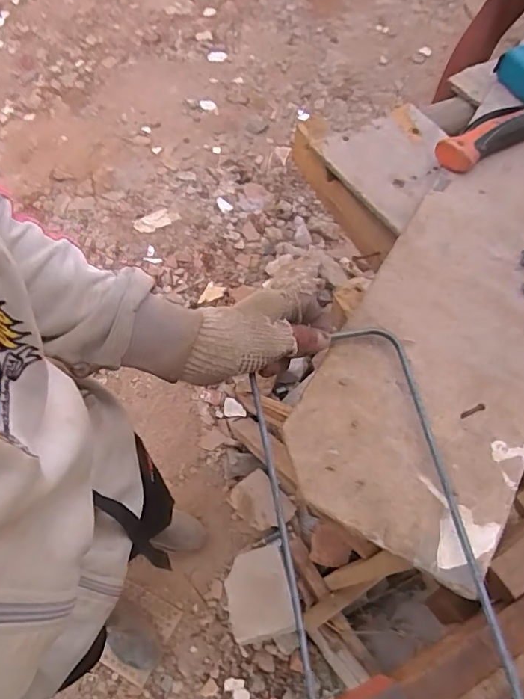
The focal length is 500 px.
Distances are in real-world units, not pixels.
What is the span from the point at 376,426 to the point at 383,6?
8.042 ft

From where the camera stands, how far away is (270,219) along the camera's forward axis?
5.980 ft

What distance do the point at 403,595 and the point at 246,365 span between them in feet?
3.794

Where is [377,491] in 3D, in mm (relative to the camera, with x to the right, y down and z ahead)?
(97, 121, 410)

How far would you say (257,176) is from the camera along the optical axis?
190.6 centimetres

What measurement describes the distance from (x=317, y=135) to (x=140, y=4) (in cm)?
198.6

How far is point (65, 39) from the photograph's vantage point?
2191 mm

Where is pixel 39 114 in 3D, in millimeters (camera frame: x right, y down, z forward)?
(-856, -894, 2019)

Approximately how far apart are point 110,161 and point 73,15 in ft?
2.445

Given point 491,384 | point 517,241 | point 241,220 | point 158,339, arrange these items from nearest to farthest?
1. point 158,339
2. point 491,384
3. point 517,241
4. point 241,220

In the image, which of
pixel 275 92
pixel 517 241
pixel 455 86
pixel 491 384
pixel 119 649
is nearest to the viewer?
pixel 491 384

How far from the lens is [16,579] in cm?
21.4

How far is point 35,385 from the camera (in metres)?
0.241

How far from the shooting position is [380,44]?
88.27 inches

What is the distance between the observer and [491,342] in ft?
1.607

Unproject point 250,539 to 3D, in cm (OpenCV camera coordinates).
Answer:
(-3.0, 50.9, 127.8)

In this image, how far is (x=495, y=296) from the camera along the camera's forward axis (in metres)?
0.515

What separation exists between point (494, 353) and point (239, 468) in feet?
3.236

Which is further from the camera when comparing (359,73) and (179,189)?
(359,73)

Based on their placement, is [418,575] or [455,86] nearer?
[455,86]

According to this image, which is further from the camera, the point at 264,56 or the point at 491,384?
the point at 264,56

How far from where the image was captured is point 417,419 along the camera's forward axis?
1.463 feet

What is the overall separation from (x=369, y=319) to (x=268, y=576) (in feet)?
3.123
